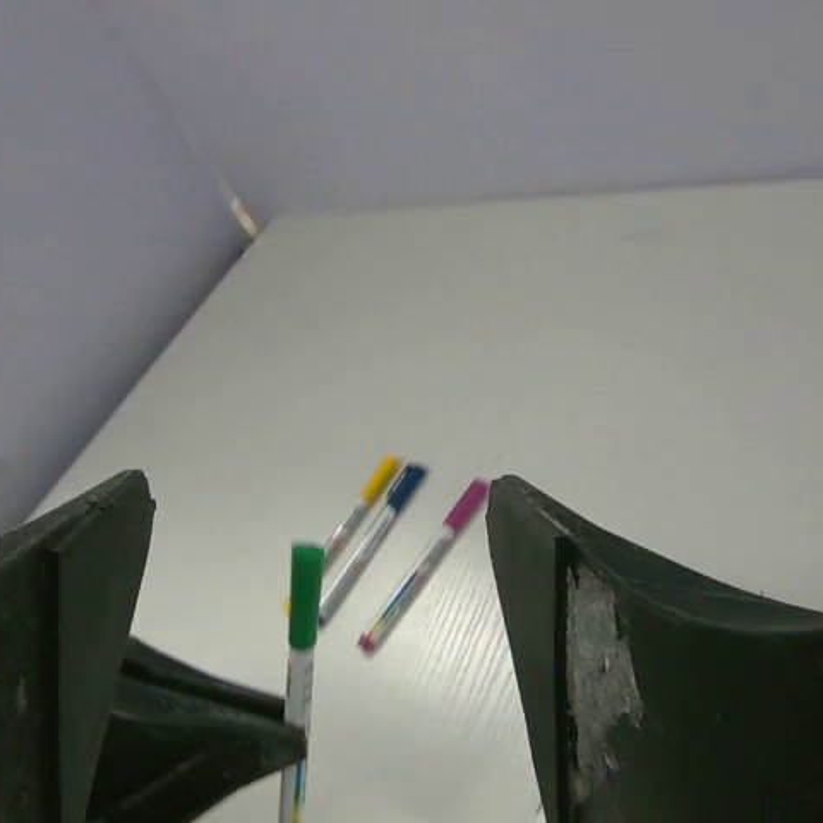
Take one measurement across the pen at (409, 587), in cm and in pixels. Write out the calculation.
Real span ~ 14.1 cm
Opposite edges: (365, 650), (485, 482)
Span in the image = sqrt((485 - 365)**2 + (650 - 482)**2) = 206 px
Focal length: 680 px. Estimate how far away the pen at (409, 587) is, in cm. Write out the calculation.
Depth = focal length * real span / span in the image = 680 * 14.1 / 206 = 46.5 cm
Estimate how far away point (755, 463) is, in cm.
40.9
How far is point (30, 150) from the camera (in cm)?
70.6
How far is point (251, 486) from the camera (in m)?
0.589
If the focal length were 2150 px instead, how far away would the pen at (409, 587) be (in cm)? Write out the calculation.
Depth = focal length * real span / span in the image = 2150 * 14.1 / 206 = 147.2 cm
